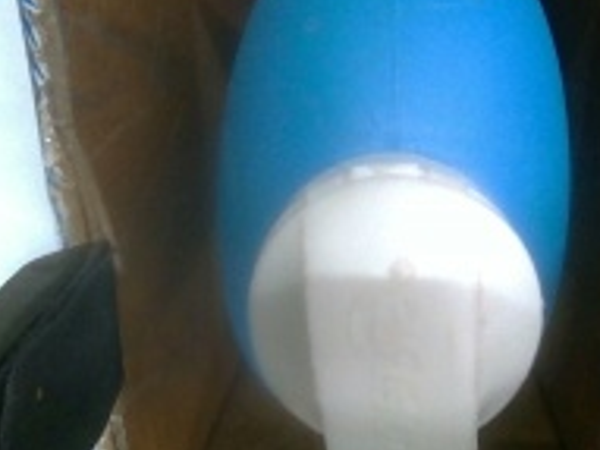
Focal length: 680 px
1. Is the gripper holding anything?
No, the gripper does not appear to be holding anything.
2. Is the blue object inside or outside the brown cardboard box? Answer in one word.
Inside
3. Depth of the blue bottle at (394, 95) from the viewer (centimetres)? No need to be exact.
9
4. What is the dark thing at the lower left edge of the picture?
It looks like a black fingertip of the gripper.
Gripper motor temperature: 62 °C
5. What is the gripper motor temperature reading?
62 °C
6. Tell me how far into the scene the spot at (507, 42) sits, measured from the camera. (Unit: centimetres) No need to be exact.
9
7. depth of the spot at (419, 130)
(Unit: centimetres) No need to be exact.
9
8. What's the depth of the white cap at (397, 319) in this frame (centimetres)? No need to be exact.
7
